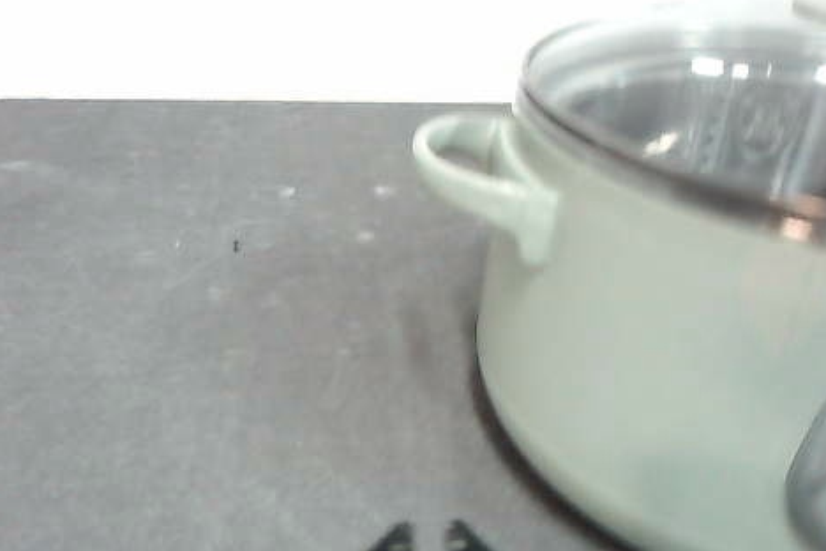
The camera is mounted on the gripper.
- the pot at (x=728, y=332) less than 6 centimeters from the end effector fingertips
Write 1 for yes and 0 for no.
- 0
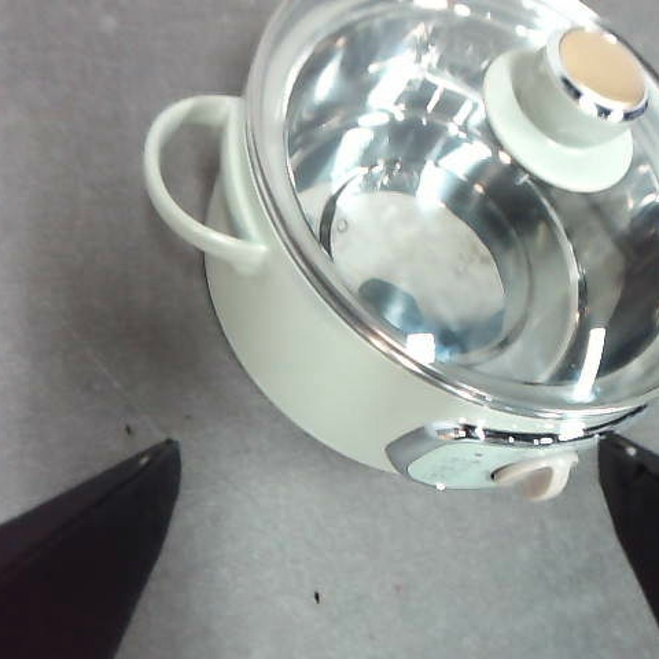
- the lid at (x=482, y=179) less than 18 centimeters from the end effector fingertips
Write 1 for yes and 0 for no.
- 0
